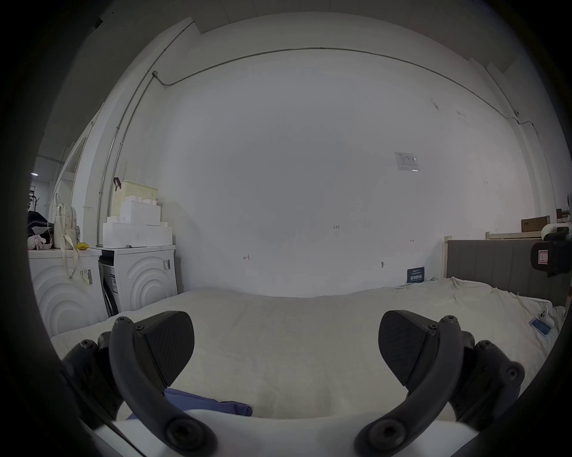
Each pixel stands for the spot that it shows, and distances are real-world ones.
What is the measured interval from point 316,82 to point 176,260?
2124 mm

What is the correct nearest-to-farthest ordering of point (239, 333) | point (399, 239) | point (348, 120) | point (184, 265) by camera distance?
point (239, 333) → point (399, 239) → point (348, 120) → point (184, 265)

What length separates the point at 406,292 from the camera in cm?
84.5

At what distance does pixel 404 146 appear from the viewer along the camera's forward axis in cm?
109.3

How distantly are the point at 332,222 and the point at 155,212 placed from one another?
1310 mm

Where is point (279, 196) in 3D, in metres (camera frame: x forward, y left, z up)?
(1.194, 0.050, 0.233)

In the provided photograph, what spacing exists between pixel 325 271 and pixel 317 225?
0.326m

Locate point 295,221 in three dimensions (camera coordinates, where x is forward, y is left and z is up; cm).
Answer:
(117.2, -5.9, 5.4)

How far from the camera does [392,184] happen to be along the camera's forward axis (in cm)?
109.9

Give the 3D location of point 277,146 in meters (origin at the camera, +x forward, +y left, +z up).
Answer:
(1.216, 0.068, 0.644)

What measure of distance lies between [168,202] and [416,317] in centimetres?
175.1

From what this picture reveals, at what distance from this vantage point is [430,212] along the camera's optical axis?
1.045 m

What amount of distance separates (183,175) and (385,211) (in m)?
1.732

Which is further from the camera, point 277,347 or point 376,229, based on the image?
point 376,229

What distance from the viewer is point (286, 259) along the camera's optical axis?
116.4 centimetres

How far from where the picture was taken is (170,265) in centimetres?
109.3

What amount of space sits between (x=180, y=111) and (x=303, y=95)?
1410mm

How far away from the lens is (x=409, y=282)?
103.6 centimetres

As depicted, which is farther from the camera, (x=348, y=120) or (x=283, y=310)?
(x=348, y=120)

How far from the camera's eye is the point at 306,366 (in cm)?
39.1

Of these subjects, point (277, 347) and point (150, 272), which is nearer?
point (277, 347)

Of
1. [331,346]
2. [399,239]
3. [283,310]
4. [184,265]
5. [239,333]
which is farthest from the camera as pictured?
[184,265]

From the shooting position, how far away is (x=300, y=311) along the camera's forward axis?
0.818 m
